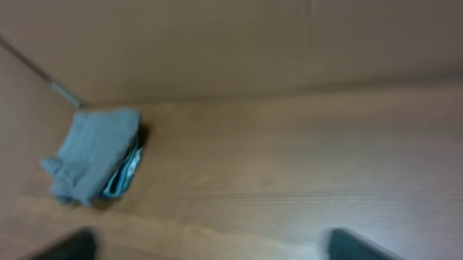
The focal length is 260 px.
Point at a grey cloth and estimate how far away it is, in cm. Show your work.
Location: (82, 166)
Opposite edges: (56, 197), (119, 109)
Apparent span = √((119 − 56)² + (197 − 109)²) = 108 px
Physical span ≈ 28.7 cm
Distance = focal length × physical span / apparent span = 260 × 28.7 / 108 = 69.1 cm
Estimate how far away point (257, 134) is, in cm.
64.6
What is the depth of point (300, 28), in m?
0.509
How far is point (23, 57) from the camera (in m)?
0.835
